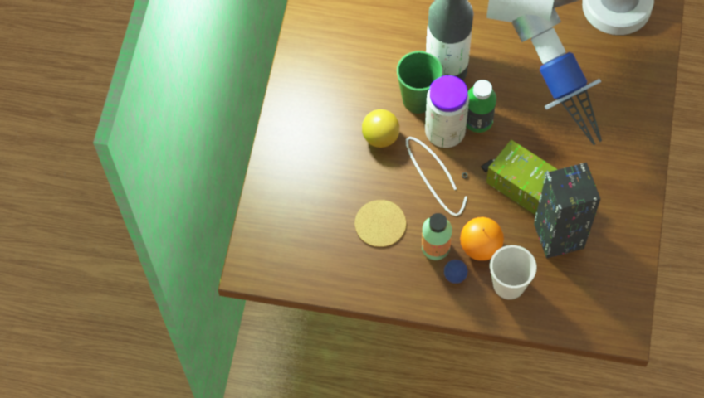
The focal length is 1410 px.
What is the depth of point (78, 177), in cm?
346.1
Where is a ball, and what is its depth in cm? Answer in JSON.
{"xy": [456, 271], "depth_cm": 234.1}
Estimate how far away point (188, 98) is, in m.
2.37
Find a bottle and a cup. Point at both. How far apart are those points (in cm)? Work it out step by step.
Bottle: at (481, 107), depth ≈ 242.0 cm
Cup: at (512, 271), depth ≈ 237.6 cm
Offset in the image plane ≈ 28.5 cm
Depth offset = 242.0 - 237.6 = 4.4 cm
Total distance = √(offset in the image plane² + depth offset²) = √(28.5² + 4.4²) = 28.8 cm
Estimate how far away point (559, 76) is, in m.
2.34
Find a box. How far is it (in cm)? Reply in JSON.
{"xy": [566, 210], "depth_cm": 222.0}
